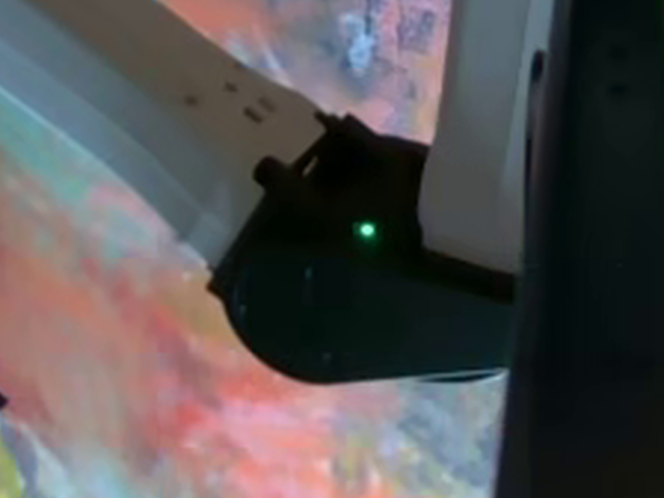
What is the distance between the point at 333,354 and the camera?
0.36 meters

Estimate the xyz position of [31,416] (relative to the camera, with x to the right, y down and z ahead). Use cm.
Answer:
(-48.6, 27.9, 176.0)

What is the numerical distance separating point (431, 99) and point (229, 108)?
0.66 m

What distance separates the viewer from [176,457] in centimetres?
163.2

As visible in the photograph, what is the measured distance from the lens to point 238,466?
156.6cm

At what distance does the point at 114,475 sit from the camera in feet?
5.74

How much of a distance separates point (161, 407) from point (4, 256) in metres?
0.32

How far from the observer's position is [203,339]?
4.684ft

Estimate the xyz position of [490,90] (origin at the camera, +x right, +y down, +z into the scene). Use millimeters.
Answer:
(51, -51, 306)

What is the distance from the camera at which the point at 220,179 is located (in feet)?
1.16

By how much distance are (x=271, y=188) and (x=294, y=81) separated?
0.74 metres

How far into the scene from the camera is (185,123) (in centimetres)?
35.5

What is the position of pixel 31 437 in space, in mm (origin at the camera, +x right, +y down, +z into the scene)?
(-496, 320, 1798)

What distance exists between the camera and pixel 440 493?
1.38 meters

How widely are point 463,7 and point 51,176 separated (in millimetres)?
1165

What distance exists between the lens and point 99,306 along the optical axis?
1503mm
